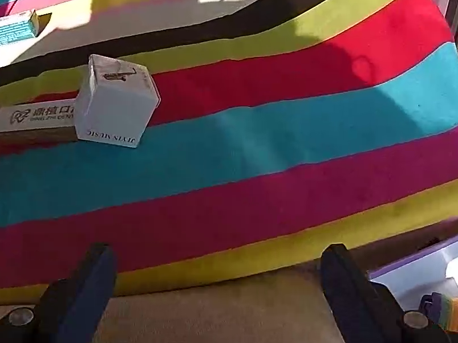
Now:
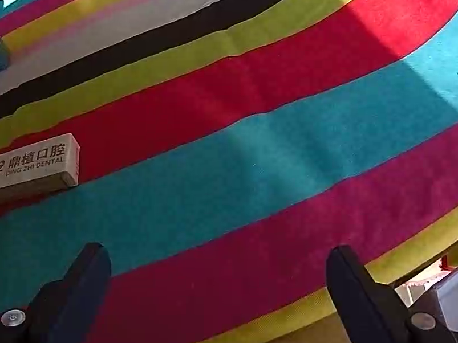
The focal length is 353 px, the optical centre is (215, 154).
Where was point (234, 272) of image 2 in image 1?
[199, 218]
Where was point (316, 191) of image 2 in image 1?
[277, 169]
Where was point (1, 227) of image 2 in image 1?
[13, 161]
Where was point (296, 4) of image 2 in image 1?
[295, 27]
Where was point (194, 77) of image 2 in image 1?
[196, 71]
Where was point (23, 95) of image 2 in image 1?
[47, 63]
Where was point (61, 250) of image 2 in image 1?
[63, 184]
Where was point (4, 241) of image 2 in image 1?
[14, 173]
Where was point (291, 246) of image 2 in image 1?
[247, 206]
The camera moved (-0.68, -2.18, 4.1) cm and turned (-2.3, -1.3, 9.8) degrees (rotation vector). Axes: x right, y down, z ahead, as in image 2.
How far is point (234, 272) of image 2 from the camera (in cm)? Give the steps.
Same point in image 1: (199, 218)
Lens distortion: too large to triangulate
Depth by eye ≈ 13.6 cm
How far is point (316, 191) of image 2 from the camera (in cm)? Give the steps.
Same point in image 1: (277, 169)
Lens distortion: small
Without the rotation = (277, 169) rotated by (2.3, 1.3, -9.8) degrees = (286, 143)
Disparity in y = 143 - 191 = -48 px
Pixels from centre = 143 - 154 = -11 px
Depth = (focal length × move down - pixels from centre × move ahead) / disparity = (353 × (-2.18) - (-11) × 4.1) / (-48) = (-769.54 - (-45.1)) / (-48) = -724.44 / (-48) = 15.1 cm
